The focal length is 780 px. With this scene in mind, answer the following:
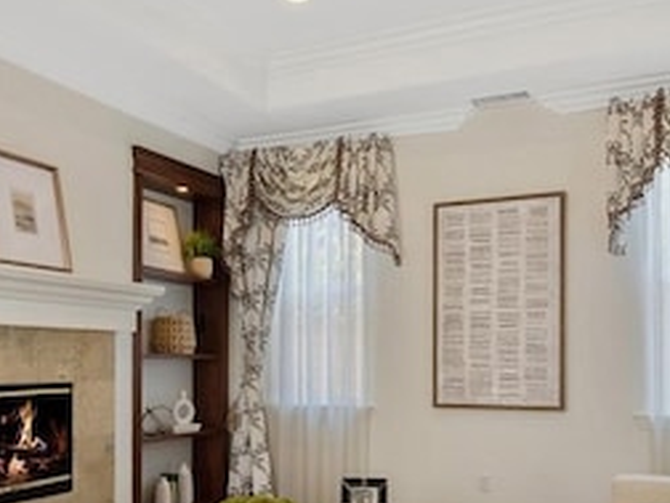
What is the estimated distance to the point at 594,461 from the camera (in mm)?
4469

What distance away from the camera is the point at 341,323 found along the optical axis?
5.22m

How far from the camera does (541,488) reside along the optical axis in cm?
457

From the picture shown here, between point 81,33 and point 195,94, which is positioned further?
point 195,94

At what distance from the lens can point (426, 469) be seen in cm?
490

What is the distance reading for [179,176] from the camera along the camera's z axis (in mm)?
5076

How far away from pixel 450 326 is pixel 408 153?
1.15 metres

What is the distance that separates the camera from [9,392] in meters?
3.62

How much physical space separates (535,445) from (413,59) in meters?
2.36

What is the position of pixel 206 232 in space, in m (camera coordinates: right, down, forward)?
(-0.90, -0.10, 5.46)

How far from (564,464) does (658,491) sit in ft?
4.18

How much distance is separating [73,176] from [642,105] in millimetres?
3130

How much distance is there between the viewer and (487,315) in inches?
191

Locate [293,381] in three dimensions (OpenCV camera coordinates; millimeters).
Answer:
(-287, 912, 5305)

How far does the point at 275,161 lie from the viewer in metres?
5.40

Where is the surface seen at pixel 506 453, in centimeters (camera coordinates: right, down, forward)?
(105, 125, 469)

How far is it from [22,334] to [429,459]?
8.51 feet

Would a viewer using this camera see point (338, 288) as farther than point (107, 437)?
Yes

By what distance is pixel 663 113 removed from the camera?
445 centimetres

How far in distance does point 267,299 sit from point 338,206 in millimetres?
788

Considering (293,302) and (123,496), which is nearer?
(123,496)
